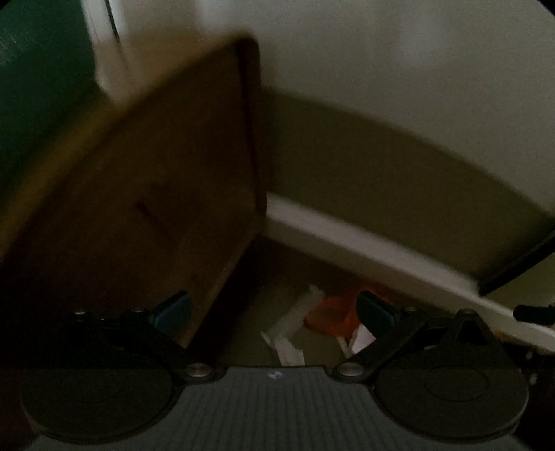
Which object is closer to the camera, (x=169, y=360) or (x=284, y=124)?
(x=169, y=360)

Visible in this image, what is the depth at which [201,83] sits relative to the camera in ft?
0.599

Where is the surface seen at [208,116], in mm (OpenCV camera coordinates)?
(-66, -106, 217)

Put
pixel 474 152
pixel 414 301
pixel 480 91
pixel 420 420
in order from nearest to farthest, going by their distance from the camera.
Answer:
pixel 420 420 → pixel 480 91 → pixel 474 152 → pixel 414 301

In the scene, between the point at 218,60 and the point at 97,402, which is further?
the point at 218,60

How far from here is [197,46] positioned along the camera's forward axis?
17.2 centimetres

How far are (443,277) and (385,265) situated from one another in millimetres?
129

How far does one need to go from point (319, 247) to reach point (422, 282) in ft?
0.720

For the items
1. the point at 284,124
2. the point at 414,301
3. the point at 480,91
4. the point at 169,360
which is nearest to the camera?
the point at 169,360

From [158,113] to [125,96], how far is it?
0.094 feet

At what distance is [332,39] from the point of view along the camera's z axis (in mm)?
223

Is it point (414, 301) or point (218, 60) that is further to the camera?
point (414, 301)

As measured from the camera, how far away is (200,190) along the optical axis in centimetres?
26.2

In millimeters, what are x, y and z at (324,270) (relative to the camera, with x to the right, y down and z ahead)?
(97, 83, 556)

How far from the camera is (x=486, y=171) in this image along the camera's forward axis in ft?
0.829

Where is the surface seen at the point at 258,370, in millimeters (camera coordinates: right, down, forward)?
(-6, 36, 60)

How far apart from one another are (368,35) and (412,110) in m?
0.100

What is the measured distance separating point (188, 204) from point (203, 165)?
0.139ft

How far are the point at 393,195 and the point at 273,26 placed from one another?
0.292 metres

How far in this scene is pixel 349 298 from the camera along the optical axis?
524 mm

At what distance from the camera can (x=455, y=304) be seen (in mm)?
449

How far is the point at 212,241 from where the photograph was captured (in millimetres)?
340

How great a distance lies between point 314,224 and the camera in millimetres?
492
